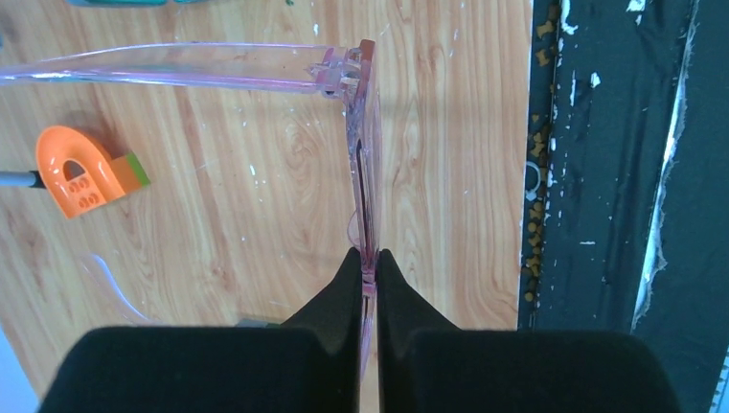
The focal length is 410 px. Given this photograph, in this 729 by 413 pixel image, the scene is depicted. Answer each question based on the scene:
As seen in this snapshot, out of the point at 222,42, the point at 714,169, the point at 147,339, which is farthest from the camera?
the point at 222,42

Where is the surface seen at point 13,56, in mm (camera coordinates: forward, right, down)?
(386, -328, -141)

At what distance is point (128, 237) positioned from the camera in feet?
1.41

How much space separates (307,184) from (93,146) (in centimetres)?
19.4

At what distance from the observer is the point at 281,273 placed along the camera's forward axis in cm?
37.8

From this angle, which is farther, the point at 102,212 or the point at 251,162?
the point at 102,212

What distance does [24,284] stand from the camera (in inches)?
21.28

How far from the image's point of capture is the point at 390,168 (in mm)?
299

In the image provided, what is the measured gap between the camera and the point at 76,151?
0.37 meters

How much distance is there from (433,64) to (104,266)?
425 millimetres

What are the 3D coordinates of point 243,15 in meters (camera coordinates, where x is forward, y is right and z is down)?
(0.292, -0.086, -0.135)

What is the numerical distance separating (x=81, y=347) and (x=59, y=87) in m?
0.45

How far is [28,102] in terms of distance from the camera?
1.325 ft

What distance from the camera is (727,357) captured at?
0.871 feet

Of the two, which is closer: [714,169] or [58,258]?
[714,169]

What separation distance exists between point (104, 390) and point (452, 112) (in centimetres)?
26.1

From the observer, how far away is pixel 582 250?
0.898ft

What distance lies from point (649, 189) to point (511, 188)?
0.08 m

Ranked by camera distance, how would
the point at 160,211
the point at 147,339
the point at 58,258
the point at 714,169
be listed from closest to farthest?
the point at 147,339
the point at 714,169
the point at 160,211
the point at 58,258

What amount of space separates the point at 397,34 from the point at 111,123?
279 mm

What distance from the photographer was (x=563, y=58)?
0.770 feet

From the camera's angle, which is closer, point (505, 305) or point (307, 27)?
point (307, 27)

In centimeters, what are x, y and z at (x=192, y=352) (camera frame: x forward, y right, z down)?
(3.3, -1.4, 1.1)
